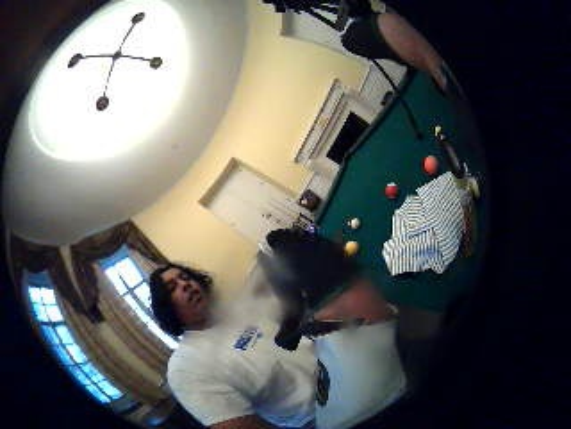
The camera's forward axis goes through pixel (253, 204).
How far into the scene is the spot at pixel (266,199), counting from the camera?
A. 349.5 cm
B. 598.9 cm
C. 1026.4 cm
A

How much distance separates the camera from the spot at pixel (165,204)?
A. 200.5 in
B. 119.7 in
B

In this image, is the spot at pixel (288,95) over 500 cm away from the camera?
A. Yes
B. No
B

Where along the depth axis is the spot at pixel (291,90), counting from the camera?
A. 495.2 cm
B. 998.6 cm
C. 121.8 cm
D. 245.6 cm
D

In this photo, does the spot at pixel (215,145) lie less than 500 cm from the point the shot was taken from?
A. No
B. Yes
B

